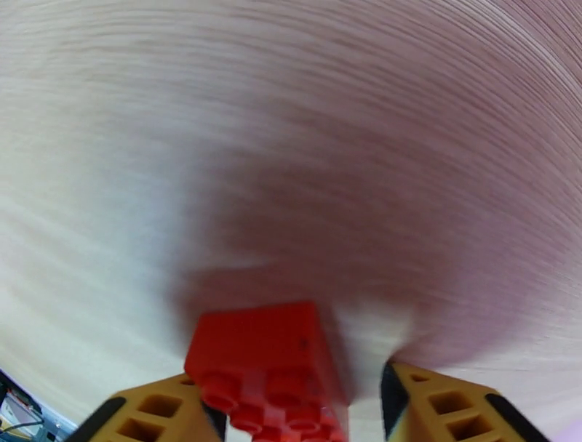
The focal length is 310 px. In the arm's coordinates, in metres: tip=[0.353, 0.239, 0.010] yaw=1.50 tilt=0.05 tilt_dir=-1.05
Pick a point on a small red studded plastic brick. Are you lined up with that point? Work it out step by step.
Small red studded plastic brick: pixel (265, 349)
Going straight down, the gripper lands at: (306, 381)
Offset right in the picture ≈ -0.008 m
Offset up in the picture ≈ 0.031 m
Picture right, in the arm's axes = (cos(yaw), sin(yaw)) = (cos(1.50), sin(1.50)) = (0.071, 0.997)
Picture up, in the arm's axes = (-sin(yaw), cos(yaw)) = (-0.997, 0.071)
Move = offset right * picture right + offset up * picture up = -0.008 * (0.071, 0.997) + 0.031 * (-0.997, 0.071) = (-0.031, -0.006) m
New position = tip + move = (0.353, 0.239) + (-0.031, -0.006) = (0.322, 0.233) m
Length of the move = sqrt((-0.031)^2 + (-0.006)^2) = 0.032 m
Lined up (within 0.02 m)? 0.032 >= 0.02, so no
